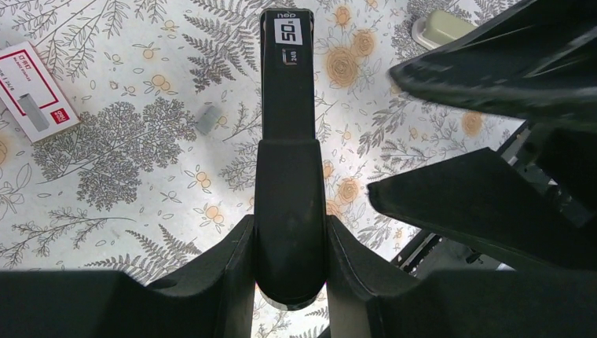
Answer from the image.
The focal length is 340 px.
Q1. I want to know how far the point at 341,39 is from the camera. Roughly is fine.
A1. 0.38 m.

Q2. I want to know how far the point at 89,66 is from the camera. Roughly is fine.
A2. 0.28 m.

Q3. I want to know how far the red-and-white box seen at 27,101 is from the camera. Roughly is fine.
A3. 0.26 m.

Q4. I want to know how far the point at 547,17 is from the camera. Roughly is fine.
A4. 0.11 m.

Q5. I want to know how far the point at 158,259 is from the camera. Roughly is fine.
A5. 0.31 m.

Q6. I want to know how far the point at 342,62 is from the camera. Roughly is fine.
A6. 0.38 m.

